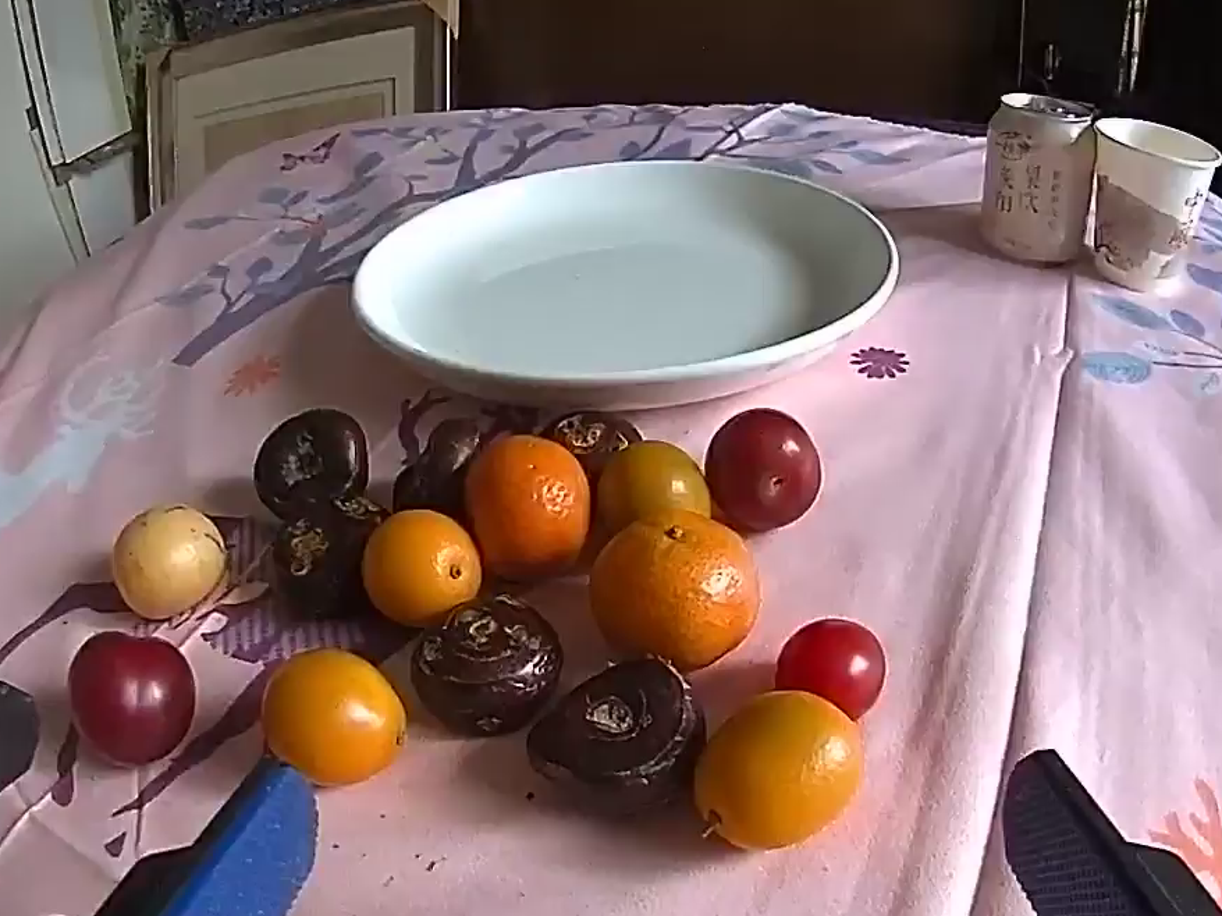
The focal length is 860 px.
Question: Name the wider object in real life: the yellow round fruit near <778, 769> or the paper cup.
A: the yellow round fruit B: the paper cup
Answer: B

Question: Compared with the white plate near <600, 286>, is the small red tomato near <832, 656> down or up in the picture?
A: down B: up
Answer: A

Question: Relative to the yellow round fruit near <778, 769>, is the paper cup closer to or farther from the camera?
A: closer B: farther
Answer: B

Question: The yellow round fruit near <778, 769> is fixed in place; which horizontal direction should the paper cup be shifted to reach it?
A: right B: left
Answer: B

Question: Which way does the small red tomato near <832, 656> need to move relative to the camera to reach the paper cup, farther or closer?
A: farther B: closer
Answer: A

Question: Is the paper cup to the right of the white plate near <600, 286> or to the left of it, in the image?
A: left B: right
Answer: B

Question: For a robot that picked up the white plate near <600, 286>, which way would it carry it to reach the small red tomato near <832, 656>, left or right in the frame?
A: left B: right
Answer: B

